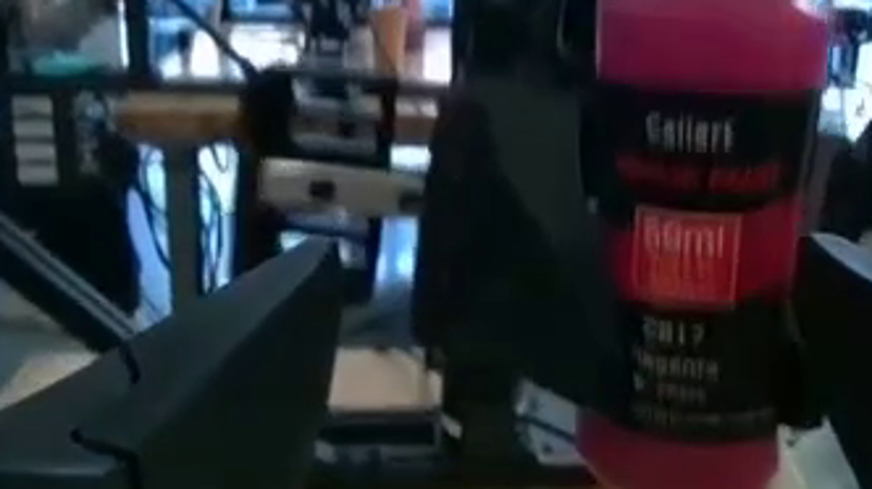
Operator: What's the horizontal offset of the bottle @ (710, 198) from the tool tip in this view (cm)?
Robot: 1.8 cm right
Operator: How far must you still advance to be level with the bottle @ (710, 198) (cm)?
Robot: 1.3 cm
